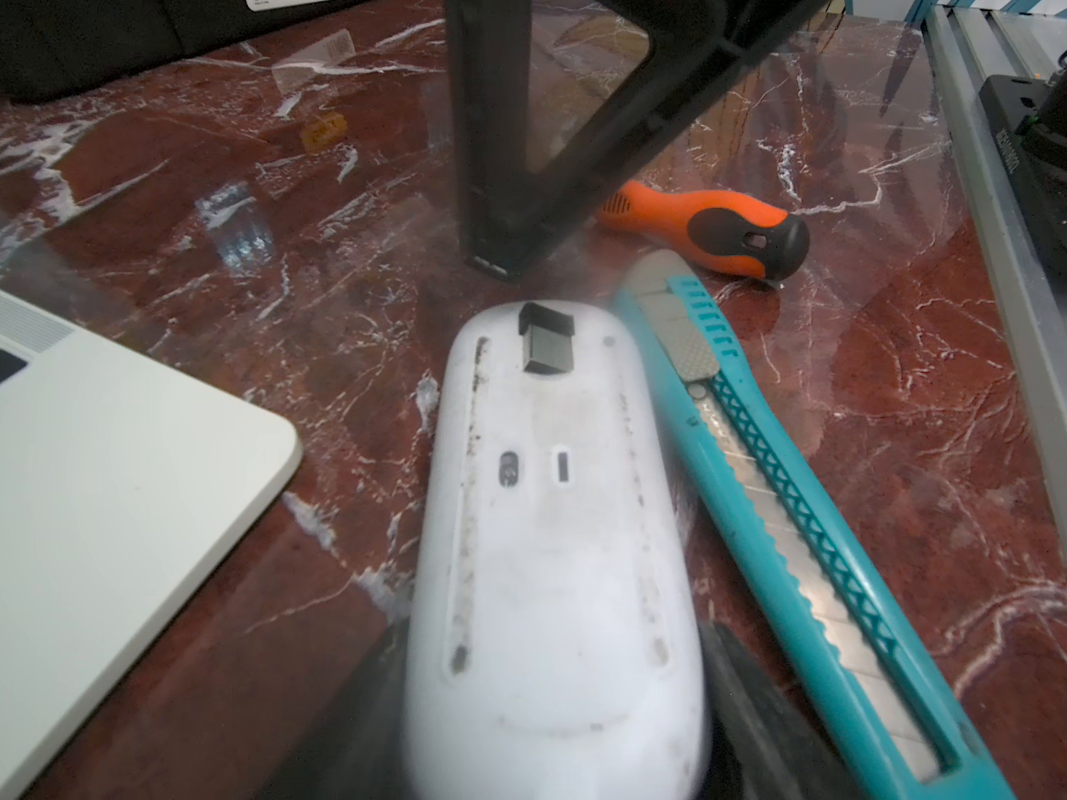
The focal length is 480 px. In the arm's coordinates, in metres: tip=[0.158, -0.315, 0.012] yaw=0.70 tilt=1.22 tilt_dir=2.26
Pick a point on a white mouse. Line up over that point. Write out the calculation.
White mouse: pixel (551, 577)
Going straight down, the gripper lands at: (554, 640)
Gap right in the image ≈ 0.000 m
Gap up in the image ≈ 0.005 m
Image right, in the arm's axes = (cos(yaw), sin(yaw)) = (cos(0.70), sin(0.70)) = (0.765, 0.644)
Image up, in the arm's axes = (-sin(yaw), cos(yaw)) = (-0.644, 0.765)
Move = gap right × image right + gap up × image up = 0.000 × (0.765, 0.644) + 0.005 × (-0.644, 0.765) = (-0.003, 0.004) m
Target = tip + move = (0.158, -0.315) + (-0.003, 0.004) = (0.155, -0.311) m
Length of the move = √((-0.003)² + 0.004²) = 0.005 m
Lined up already (within 0.02 m)? 0.005 < 0.02, so yes
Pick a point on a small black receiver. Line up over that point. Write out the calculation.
Small black receiver: pixel (549, 340)
Going straight down, the gripper lands at: (554, 640)
Gap right in the image ≈ -0.002 m
Gap up in the image ≈ 0.060 m
Image right, in the arm's axes = (cos(yaw), sin(yaw)) = (cos(0.70), sin(0.70)) = (0.765, 0.644)
Image up, in the arm's axes = (-sin(yaw), cos(yaw)) = (-0.644, 0.765)
Move = gap right × image right + gap up × image up = -0.002 × (0.765, 0.644) + 0.060 × (-0.644, 0.765) = (-0.040, 0.045) m
Target = tip + move = (0.158, -0.315) + (-0.040, 0.045) = (0.118, -0.270) m
Length of the move = √((-0.040)² + 0.045²) = 0.060 m
Lined up already (within 0.02 m)? 0.060 ≥ 0.02, so no
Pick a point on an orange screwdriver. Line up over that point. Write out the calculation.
Orange screwdriver: pixel (719, 227)
Going straight down, the gripper lands at: (554, 640)
Gap right in the image ≈ 0.060 m
Gap up in the image ≈ 0.125 m
Image right, in the arm's axes = (cos(yaw), sin(yaw)) = (cos(0.70), sin(0.70)) = (0.765, 0.644)
Image up, in the arm's axes = (-sin(yaw), cos(yaw)) = (-0.644, 0.765)
Move = gap right × image right + gap up × image up = 0.060 × (0.765, 0.644) + 0.125 × (-0.644, 0.765) = (-0.035, 0.134) m
Target = tip + move = (0.158, -0.315) + (-0.035, 0.134) = (0.123, -0.181) m
Length of the move = √((-0.035)² + 0.134²) = 0.138 m
Lined up already (within 0.02 m)? 0.138 ≥ 0.02, so no
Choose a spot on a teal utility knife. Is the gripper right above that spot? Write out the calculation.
Teal utility knife: pixel (792, 538)
Going straight down, the gripper lands at: (554, 640)
Gap right in the image ≈ 0.056 m
Gap up in the image ≈ 0.020 m
Image right, in the arm's axes = (cos(yaw), sin(yaw)) = (cos(0.70), sin(0.70)) = (0.765, 0.644)
Image up, in the arm's axes = (-sin(yaw), cos(yaw)) = (-0.644, 0.765)
Move = gap right × image right + gap up × image up = 0.056 × (0.765, 0.644) + 0.020 × (-0.644, 0.765) = (0.030, 0.051) m
Target = tip + move = (0.158, -0.315) + (0.030, 0.051) = (0.188, -0.264) m
Length of the move = √(0.030² + 0.051²) = 0.059 m
Lined up (within 0.02 m)? 0.059 ≥ 0.02, so no
